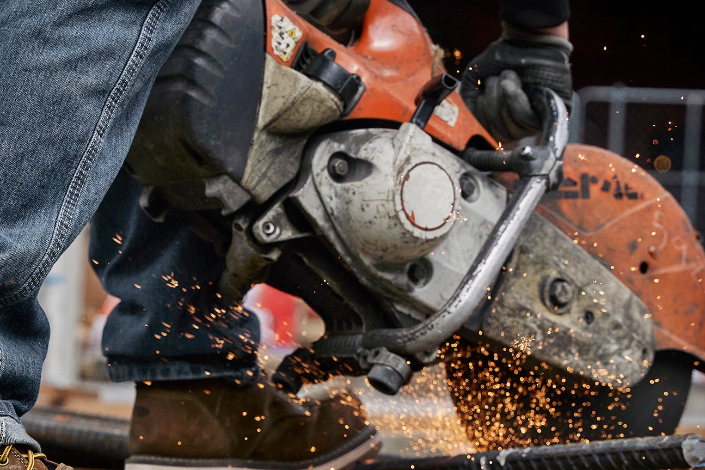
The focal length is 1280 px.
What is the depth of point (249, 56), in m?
1.072
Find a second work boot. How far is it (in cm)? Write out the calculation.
Position in the image: (241, 439)
Opposite edges: (130, 439), (376, 436)
Apparent size = sqrt((376 - 130)^2 + (439 - 436)^2) = 246 px
Physical size ≈ 24.1 cm
Depth = focal length * physical size / apparent size = 1280 * 24.1 / 246 = 125.4 cm
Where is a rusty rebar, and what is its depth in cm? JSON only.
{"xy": [531, 464], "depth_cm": 113.0}
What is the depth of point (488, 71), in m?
1.283
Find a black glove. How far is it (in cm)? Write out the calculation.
Position in the image: (517, 81)
Opposite edges: (480, 122), (556, 36)
Apparent size = sqrt((556 - 480)^2 + (122 - 36)^2) = 115 px
Physical size ≈ 11.3 cm
Depth = focal length * physical size / apparent size = 1280 * 11.3 / 115 = 125.8 cm
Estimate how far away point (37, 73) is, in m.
0.960
